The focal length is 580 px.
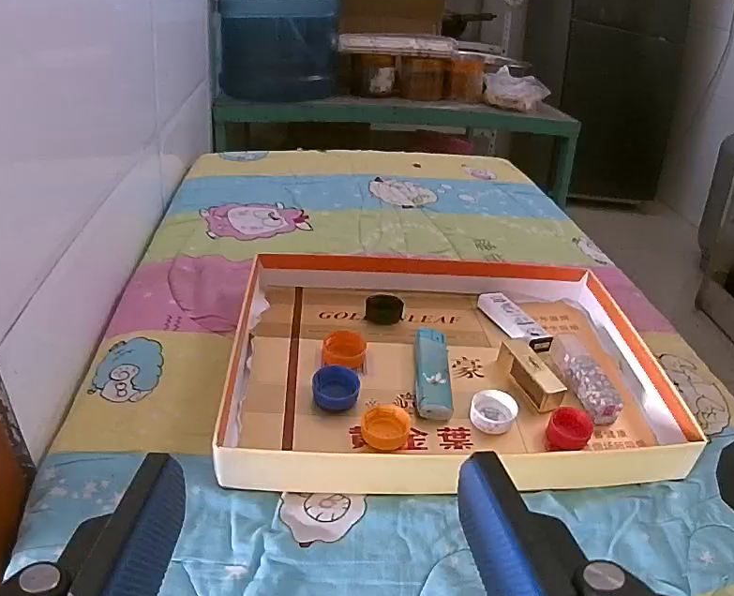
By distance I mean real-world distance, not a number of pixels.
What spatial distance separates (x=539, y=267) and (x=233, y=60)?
2.946ft

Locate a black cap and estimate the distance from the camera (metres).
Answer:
(383,305), 0.466 metres

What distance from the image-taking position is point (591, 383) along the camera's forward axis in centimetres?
37.8

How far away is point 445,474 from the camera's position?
0.988 feet

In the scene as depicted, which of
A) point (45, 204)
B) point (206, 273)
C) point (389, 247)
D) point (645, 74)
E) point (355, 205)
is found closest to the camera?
point (45, 204)

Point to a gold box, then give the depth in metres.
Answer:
(535, 374), 0.384 metres

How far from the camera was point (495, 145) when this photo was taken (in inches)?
97.88

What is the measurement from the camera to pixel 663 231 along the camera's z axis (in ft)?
7.100

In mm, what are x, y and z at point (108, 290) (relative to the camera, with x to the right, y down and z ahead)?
(-215, -7, 449)

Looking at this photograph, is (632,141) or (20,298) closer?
(20,298)

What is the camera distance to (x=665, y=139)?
221.3cm

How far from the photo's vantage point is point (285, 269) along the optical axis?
0.485 metres

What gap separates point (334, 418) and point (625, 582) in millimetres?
293

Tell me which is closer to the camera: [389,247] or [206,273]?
[206,273]

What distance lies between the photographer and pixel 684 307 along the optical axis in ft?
5.313

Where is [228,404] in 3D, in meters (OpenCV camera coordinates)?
(-0.081, 0.062, 0.328)

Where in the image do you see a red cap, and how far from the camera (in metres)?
(569,428), 0.359 metres

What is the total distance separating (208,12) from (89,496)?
3.243 ft

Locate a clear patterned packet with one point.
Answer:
(587, 377)

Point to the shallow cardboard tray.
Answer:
(447, 467)

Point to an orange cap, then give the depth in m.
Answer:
(342, 350), 0.406 m

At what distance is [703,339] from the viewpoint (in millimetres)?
1467

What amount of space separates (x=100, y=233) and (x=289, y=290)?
0.548ft
